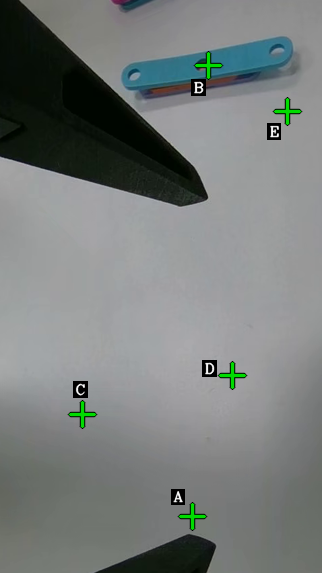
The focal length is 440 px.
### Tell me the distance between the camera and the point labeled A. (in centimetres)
around 23.8 cm

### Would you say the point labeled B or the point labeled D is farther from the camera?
the point labeled B

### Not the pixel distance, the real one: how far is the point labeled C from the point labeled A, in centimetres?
around 9.3 cm

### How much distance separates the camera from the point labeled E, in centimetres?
around 29.4 cm

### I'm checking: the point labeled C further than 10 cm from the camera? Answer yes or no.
yes

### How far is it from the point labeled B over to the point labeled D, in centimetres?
around 20.8 cm

